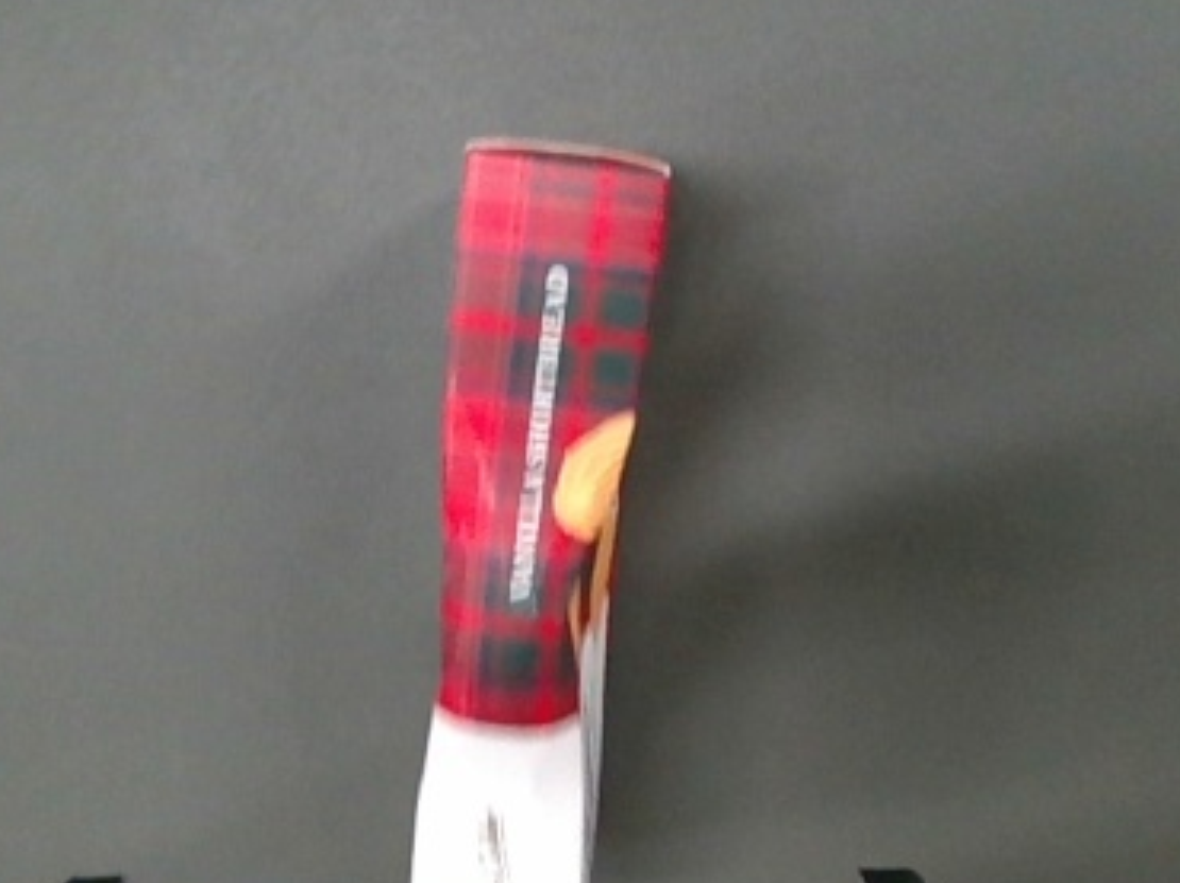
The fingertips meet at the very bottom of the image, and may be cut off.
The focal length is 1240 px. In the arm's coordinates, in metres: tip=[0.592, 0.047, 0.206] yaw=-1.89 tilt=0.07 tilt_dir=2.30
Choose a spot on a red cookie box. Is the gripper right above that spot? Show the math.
Red cookie box: pixel (546, 569)
Spot straight below the gripper: (531, 631)
Error right in the image ≈ 0.003 m
Error up in the image ≈ 0.013 m
Image right, in the arm's axes = (cos(yaw), sin(yaw)) = (cos(-1.89), sin(-1.89)) = (-0.314, -0.949)
Image up, in the arm's axes = (-sin(yaw), cos(yaw)) = (0.949, -0.314)
Move = error right × image right + error up × image up = 0.003 × (-0.314, -0.949) + 0.013 × (0.949, -0.314) = (0.011, -0.007) m
Goal = tip + move = (0.592, 0.047) + (0.011, -0.007) = (0.603, 0.040) m
Distance to move = √(0.011² + (-0.007)²) = 0.013 m
Lined up (within 0.02 m)? 0.013 < 0.02, so yes
